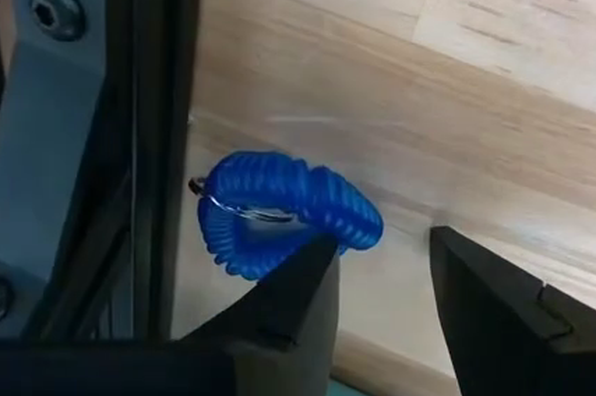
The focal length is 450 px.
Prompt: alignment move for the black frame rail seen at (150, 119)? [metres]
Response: Getting the TCP in line with the black frame rail seen at (150, 119) takes 0.053 m to the left and 0.031 m up.

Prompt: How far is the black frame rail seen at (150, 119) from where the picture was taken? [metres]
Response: The range from the camera to the black frame rail seen at (150, 119) is 0.097 m.

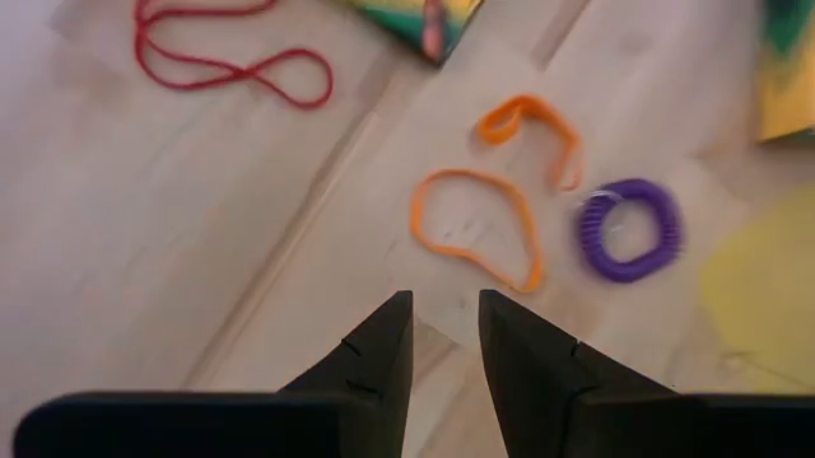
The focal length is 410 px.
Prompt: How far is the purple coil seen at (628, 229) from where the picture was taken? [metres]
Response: The range from the camera to the purple coil seen at (628, 229) is 0.198 m.

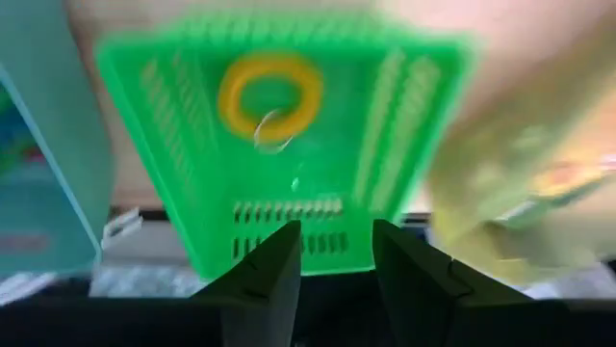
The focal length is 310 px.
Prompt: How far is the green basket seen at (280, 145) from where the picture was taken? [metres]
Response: The range from the camera to the green basket seen at (280, 145) is 0.186 m.

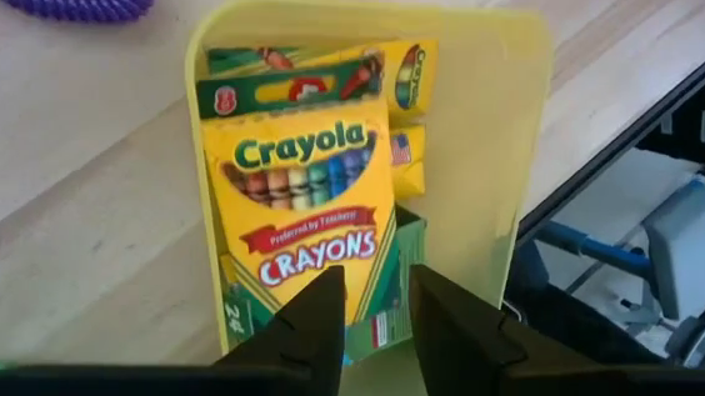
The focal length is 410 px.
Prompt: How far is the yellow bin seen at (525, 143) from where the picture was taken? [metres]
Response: The range from the camera to the yellow bin seen at (525, 143) is 0.163 m.

